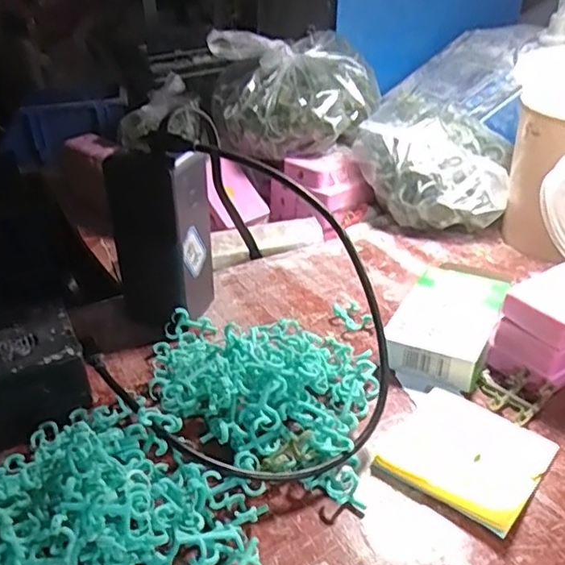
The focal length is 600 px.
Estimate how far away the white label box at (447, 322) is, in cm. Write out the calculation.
Opposite edges: (455, 268), (415, 389)
Actual size: about 8.7 cm
Size in the image = sqrt((455 - 415)^2 + (389 - 268)^2) = 127 px
Distance = focal length * actual size / size in the image = 600 * 8.7 / 127 = 41.1 cm
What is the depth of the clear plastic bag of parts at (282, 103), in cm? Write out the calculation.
Opposite edges: (211, 98), (380, 97)
Actual size: about 16.6 cm
Size in the image = sqrt((380 - 211)^2 + (98 - 97)^2) = 169 px
Distance = focal length * actual size / size in the image = 600 * 16.6 / 169 = 58.9 cm
